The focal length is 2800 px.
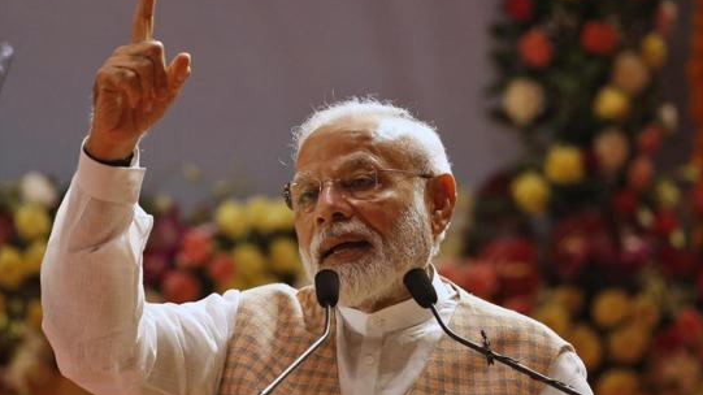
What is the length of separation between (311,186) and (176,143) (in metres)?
6.38

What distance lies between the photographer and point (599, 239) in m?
12.7

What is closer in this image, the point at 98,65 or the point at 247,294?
the point at 247,294

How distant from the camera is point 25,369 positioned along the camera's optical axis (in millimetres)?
11547

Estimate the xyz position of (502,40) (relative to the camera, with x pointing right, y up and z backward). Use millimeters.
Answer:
(767, 797, -14253)

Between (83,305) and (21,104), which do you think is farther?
(21,104)

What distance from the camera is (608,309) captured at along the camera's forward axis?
12.3m

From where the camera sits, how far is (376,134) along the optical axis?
24.5ft

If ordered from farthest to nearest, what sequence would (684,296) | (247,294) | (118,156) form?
(684,296), (247,294), (118,156)

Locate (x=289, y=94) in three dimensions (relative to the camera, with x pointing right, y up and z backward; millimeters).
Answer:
(-312, 516, -14001)

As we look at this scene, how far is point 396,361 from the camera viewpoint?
24.3 ft

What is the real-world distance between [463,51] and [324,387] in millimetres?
7243

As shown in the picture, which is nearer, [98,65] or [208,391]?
[208,391]

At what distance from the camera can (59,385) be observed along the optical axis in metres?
11.9

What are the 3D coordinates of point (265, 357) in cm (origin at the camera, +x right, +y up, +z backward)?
(-22, -42, -728)

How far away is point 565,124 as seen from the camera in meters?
13.4

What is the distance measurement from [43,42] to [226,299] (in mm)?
5894

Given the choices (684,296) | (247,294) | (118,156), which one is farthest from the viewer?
(684,296)

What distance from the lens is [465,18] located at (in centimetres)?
1435

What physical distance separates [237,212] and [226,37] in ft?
6.48

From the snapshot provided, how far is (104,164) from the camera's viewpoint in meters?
6.30

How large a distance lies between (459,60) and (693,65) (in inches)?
47.9

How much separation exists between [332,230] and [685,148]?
7.92 meters
